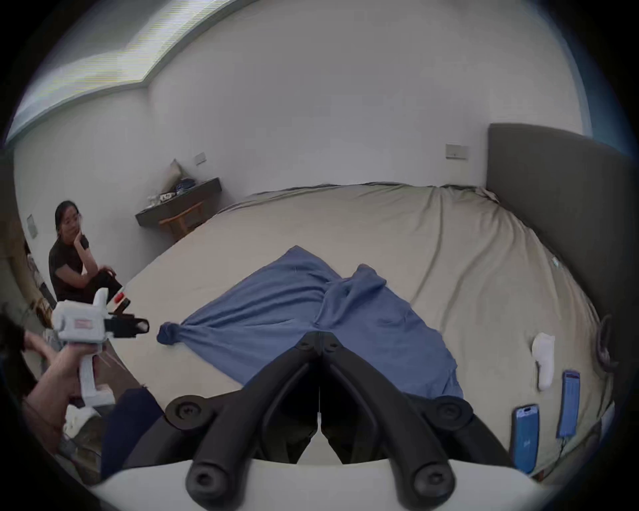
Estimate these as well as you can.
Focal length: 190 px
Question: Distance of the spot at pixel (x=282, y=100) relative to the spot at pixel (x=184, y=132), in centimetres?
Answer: Around 117.7 centimetres.

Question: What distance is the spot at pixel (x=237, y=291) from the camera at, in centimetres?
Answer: The depth is 52.6 centimetres.

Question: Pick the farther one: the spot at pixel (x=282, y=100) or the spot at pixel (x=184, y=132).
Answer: The spot at pixel (x=184, y=132) is deeper.

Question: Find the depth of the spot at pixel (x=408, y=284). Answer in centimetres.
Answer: Depth: 44.5 centimetres.

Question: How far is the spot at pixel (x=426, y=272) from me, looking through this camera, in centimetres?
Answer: That's 46.7 centimetres.

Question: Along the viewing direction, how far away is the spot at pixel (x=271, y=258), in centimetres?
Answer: The camera is 65.0 centimetres from the spot at pixel (x=271, y=258).

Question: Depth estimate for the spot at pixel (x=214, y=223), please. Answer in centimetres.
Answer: 113.1 centimetres or so.

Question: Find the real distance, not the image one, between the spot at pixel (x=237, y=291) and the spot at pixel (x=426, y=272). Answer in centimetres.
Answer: I'd say 54.7 centimetres.

